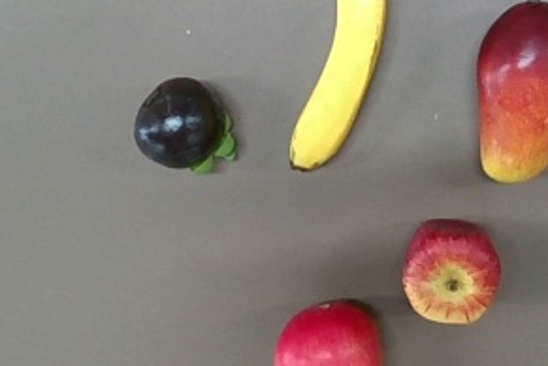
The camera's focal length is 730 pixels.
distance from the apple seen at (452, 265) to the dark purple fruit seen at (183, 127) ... 199 mm
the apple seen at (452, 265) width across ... 63 mm
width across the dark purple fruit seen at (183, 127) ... 64 mm
